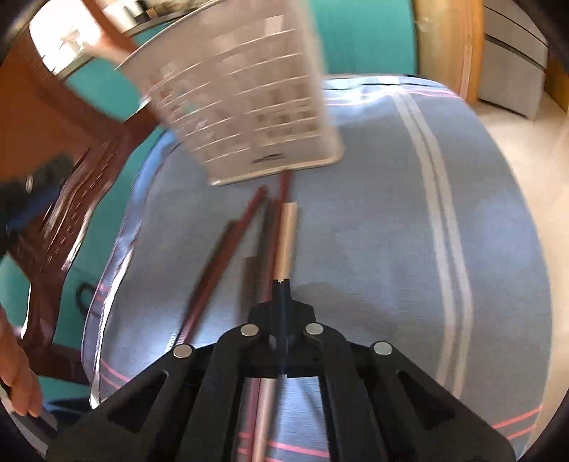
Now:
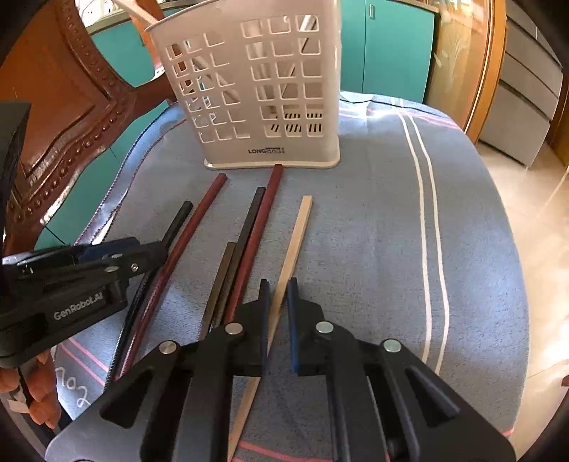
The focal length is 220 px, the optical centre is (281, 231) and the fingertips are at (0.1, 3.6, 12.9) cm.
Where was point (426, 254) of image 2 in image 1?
[440, 238]
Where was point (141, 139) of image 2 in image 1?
[145, 166]
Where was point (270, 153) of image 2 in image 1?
[272, 160]
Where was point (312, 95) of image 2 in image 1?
[299, 96]
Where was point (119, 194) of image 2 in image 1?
[133, 225]
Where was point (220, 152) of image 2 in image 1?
[222, 168]
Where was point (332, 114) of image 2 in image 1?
[323, 112]
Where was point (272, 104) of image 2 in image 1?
[261, 113]
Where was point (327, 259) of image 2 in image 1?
[343, 258]
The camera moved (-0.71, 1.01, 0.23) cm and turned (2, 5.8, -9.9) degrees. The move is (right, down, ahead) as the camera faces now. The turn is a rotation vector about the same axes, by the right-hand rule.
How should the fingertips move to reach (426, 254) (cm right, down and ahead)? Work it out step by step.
Same point in image 1: (440, 238)
Lens distortion: too large to triangulate
Depth by eye ≈ 12.4 cm
Right of the camera ≈ 9.8 cm
Down from the camera ≈ 1.6 cm
Offset = (right, down, depth) - fingertips = (9.8, 1.6, 12.4) - (0.1, 3.6, 12.9) = (9.7, -2.0, -0.5) cm
Is that point where the fingertips would close? no
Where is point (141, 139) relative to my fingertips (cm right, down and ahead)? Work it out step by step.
Same point in image 1: (145, 166)
Lens distortion: too large to triangulate
Depth by eye ≈ 22.0 cm
Right of the camera ≈ -17.9 cm
Down from the camera ≈ -11.7 cm
Offset = (right, down, depth) - fingertips = (-17.9, -11.7, 22.0) - (0.1, 3.6, 12.9) = (-18.0, -15.3, 9.1) cm
Is that point where the fingertips would close? no
